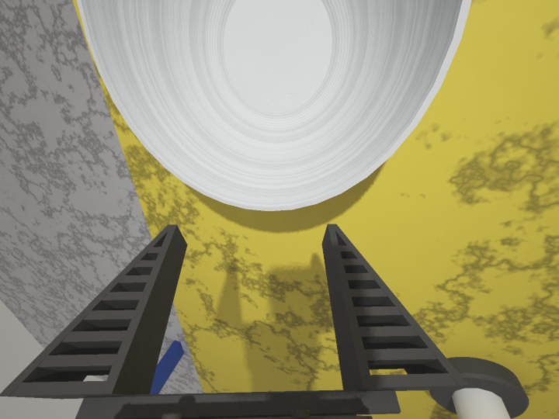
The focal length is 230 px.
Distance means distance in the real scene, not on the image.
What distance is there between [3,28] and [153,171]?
1.825m

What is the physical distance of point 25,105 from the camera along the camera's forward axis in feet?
4.600

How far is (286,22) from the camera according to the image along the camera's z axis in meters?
0.154

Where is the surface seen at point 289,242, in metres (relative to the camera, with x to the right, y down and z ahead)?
(0.011, 0.036, 0.248)

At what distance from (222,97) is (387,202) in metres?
0.164

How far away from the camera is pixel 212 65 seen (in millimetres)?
178

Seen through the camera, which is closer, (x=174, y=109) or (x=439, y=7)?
(x=439, y=7)

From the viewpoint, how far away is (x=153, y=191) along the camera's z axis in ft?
0.884

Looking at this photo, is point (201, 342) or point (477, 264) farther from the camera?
point (201, 342)

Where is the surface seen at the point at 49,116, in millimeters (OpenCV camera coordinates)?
(-1392, -566, 1386)

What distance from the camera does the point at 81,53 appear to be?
44.46 inches

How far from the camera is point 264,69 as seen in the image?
0.562ft

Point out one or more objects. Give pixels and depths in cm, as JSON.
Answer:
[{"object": "bowl", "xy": [272, 87], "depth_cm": 17.5}]

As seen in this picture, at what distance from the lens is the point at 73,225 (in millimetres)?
1884

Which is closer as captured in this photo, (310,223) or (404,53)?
(404,53)

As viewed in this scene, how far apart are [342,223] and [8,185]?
2.826 meters

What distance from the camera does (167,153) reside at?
0.544 ft

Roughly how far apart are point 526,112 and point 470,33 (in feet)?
0.201
